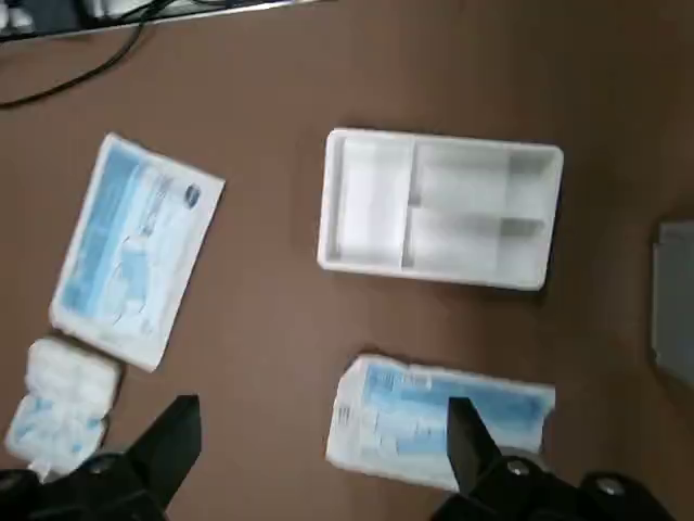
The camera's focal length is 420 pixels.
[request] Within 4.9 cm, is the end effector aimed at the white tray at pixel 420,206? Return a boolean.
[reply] False
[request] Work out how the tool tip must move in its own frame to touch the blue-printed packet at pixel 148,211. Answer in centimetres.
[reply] 22.7 cm left, then 7.2 cm up, then 33.1 cm forward.
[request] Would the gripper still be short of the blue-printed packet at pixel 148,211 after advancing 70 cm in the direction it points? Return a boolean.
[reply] False
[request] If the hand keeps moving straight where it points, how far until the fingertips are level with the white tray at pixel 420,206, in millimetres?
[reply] 318 mm.
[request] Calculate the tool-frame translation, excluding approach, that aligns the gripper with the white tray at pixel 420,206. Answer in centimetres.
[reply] 8.1 cm right, then 7.6 cm up.
